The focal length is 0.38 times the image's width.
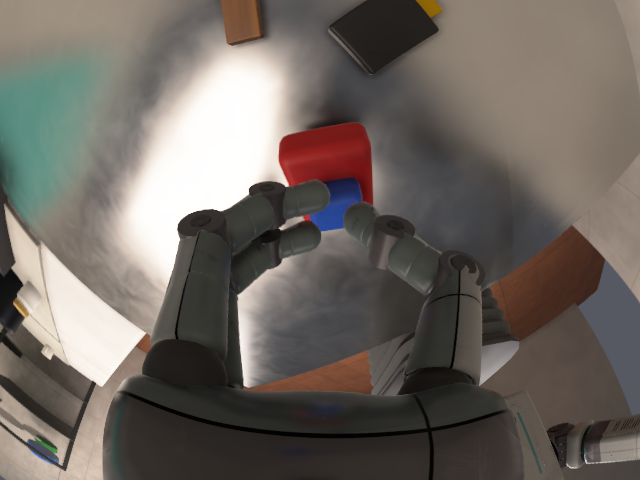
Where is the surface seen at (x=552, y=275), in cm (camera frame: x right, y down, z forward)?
(213.3, 32.6, 152.1)

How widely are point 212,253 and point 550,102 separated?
31.9 centimetres

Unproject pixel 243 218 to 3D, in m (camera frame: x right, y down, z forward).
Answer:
(-0.027, -0.008, 0.084)

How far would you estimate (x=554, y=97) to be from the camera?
141 millimetres

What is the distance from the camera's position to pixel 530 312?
6.000 feet

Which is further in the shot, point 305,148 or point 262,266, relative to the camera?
point 305,148

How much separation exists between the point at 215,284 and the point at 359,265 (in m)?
0.23

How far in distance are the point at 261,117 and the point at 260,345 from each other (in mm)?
353

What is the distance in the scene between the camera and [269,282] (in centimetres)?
29.4

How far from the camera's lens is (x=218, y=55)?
14.9 cm

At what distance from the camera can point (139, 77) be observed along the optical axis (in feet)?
0.49

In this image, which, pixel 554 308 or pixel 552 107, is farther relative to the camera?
pixel 554 308

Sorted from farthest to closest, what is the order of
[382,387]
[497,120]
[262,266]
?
[382,387]
[497,120]
[262,266]

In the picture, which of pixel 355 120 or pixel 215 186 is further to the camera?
pixel 215 186

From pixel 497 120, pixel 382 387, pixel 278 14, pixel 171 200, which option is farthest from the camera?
pixel 382 387

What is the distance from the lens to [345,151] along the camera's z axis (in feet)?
0.46

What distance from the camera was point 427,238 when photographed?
0.25 meters

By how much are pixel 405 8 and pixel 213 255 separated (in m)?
0.20

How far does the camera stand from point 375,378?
0.61 m

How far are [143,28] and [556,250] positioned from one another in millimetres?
2459

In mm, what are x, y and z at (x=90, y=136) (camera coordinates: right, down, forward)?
(-265, -120, 177)

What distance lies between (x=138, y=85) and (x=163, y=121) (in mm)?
50

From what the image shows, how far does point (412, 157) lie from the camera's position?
7.88 inches
